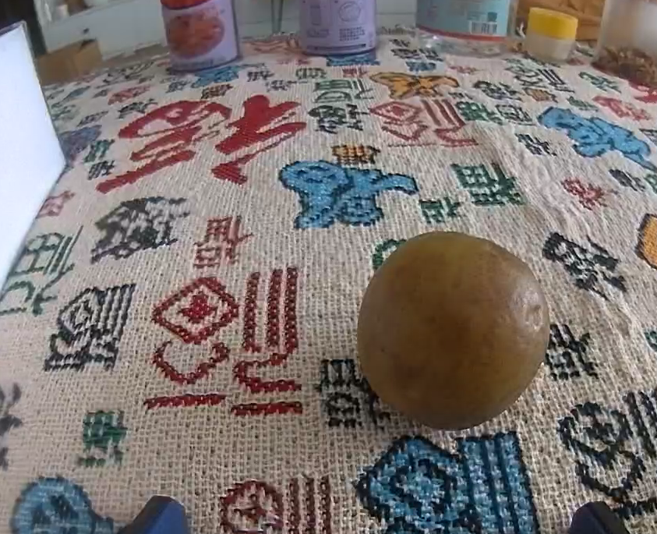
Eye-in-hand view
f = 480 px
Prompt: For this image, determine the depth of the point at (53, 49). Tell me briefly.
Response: The depth of the point at (53, 49) is 2359 millimetres.

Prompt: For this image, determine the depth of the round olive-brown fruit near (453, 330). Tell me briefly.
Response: The depth of the round olive-brown fruit near (453, 330) is 99 millimetres.

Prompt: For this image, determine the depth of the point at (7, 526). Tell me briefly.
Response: The depth of the point at (7, 526) is 105 millimetres.

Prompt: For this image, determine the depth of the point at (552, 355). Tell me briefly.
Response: The depth of the point at (552, 355) is 139 millimetres.

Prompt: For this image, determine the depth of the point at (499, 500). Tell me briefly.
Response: The depth of the point at (499, 500) is 105 millimetres.

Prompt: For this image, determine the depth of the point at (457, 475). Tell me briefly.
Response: The depth of the point at (457, 475) is 112 millimetres.

